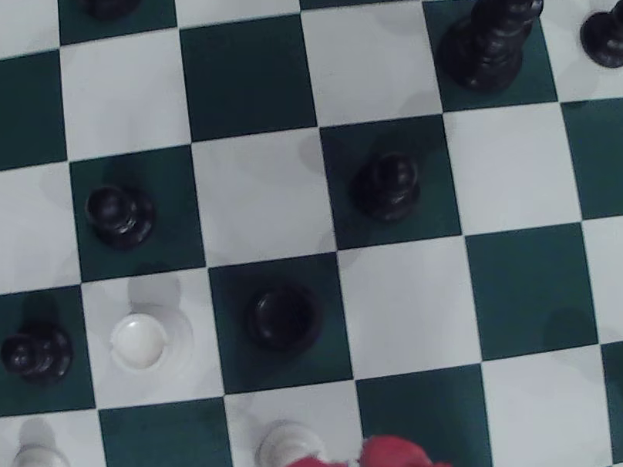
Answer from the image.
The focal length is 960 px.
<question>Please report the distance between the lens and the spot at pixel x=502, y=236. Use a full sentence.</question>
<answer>From where the picture was taken, the spot at pixel x=502, y=236 is about 275 millimetres away.</answer>
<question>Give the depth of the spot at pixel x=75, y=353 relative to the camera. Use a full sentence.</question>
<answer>From the look of it, the spot at pixel x=75, y=353 is 269 millimetres from the camera.</answer>
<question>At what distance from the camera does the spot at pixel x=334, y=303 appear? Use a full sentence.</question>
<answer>The spot at pixel x=334, y=303 is at a depth of 271 millimetres.</answer>
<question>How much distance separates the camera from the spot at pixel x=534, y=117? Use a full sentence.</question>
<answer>From where the picture was taken, the spot at pixel x=534, y=117 is about 280 millimetres away.</answer>
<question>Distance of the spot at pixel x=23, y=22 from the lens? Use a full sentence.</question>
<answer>Relative to the camera, the spot at pixel x=23, y=22 sits at a depth of 282 millimetres.</answer>
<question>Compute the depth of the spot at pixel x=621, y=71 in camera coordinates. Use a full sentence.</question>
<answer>The spot at pixel x=621, y=71 sits 283 millimetres from the camera.</answer>
